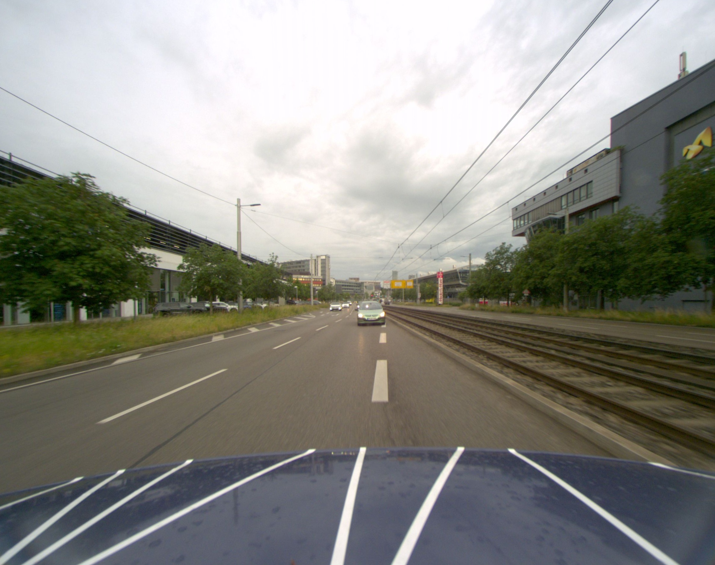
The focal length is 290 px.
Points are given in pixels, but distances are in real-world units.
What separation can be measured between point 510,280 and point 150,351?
41.6m

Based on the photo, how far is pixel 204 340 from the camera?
46.0 feet

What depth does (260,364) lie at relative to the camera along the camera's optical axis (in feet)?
25.9

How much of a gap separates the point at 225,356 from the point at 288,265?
2542 cm

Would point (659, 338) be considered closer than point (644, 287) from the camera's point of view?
Yes

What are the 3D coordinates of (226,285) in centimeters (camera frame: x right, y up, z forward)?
(-984, -28, 2205)

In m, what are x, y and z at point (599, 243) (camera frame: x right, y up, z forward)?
(21.80, 3.43, 25.86)

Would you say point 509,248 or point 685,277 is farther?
point 509,248

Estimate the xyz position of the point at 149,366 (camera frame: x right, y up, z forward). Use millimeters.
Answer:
(-5920, -2420, 8234)

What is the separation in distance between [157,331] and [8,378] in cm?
635

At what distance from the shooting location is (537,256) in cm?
3546

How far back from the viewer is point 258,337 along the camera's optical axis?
14.3 metres

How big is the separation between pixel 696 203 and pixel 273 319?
3088 cm

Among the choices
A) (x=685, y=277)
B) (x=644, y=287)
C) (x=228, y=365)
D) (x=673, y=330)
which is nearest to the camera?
(x=228, y=365)

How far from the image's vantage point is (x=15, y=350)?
307 inches

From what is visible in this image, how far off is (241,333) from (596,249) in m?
30.6

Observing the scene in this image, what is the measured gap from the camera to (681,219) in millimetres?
18141

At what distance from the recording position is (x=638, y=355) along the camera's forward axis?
26.2 ft

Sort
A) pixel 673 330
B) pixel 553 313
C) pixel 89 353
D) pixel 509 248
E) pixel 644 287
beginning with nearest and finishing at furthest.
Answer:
pixel 89 353 < pixel 673 330 < pixel 644 287 < pixel 553 313 < pixel 509 248

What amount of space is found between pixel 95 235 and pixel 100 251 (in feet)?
2.66

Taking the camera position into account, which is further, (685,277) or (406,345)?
(685,277)

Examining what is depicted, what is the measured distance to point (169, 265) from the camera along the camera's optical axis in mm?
40508

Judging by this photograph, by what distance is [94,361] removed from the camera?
8440 millimetres
